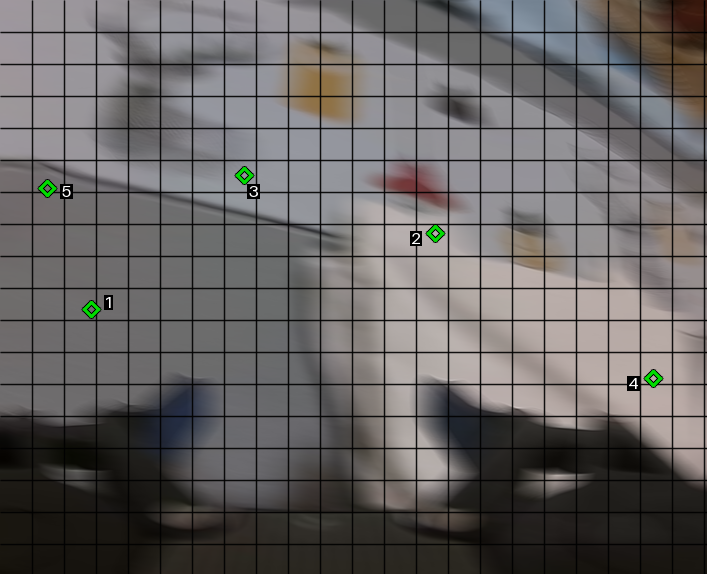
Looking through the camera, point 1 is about 250 millimetres away.
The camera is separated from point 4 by 428 millimetres.
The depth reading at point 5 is 265 millimetres.
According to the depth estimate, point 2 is 364 millimetres from the camera.
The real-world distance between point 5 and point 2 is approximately 305 millimetres.
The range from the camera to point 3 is 335 millimetres.
